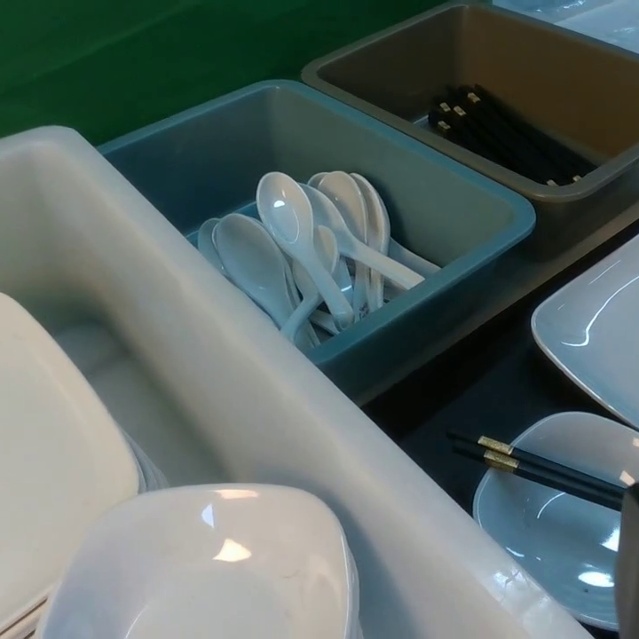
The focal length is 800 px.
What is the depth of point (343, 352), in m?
0.471
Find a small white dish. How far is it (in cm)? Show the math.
Location: (219, 560)
Opposite edges: (73, 561), (353, 561)
Apparent size = 353 - 73 = 280 px
Physical size ≈ 11.7 cm
Depth = focal length × physical size / apparent size = 800 × 11.7 / 280 = 33.4 cm
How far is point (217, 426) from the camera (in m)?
0.466
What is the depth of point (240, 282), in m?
0.606
